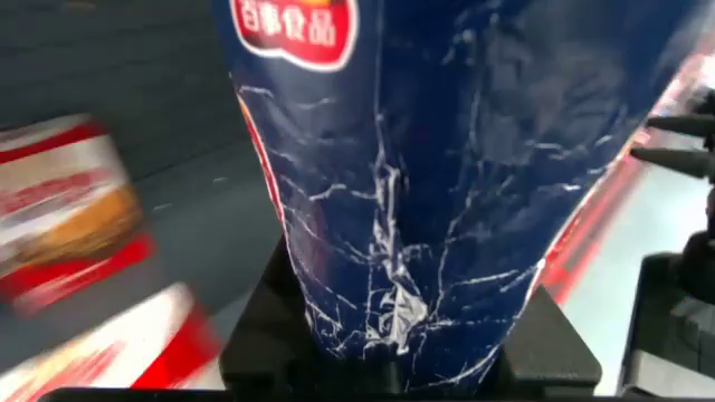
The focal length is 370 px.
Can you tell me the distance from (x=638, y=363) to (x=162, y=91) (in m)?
0.547

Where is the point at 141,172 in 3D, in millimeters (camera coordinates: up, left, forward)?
(31, 195, 326)

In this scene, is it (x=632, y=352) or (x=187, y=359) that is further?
(x=632, y=352)

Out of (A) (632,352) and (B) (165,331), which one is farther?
(A) (632,352)

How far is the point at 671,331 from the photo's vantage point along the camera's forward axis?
1.361 feet

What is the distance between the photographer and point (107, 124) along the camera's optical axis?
0.949 ft

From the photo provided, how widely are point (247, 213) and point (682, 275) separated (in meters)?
0.537

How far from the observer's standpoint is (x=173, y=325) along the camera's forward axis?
290mm

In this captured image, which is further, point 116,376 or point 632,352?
point 632,352

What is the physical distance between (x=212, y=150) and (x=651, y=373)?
1.687ft

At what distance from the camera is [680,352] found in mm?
394

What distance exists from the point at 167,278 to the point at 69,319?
2.87 inches

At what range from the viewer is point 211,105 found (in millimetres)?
348

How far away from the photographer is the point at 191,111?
336 mm

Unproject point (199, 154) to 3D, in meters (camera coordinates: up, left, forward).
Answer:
(0.052, 0.158, 0.363)

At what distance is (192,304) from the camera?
0.306 metres

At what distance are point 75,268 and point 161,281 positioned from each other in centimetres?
6.5

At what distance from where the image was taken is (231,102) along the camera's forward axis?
0.364 meters

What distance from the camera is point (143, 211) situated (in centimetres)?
34.3

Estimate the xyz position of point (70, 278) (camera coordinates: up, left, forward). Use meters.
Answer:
(-0.059, 0.236, 0.297)

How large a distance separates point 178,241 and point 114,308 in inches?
3.27
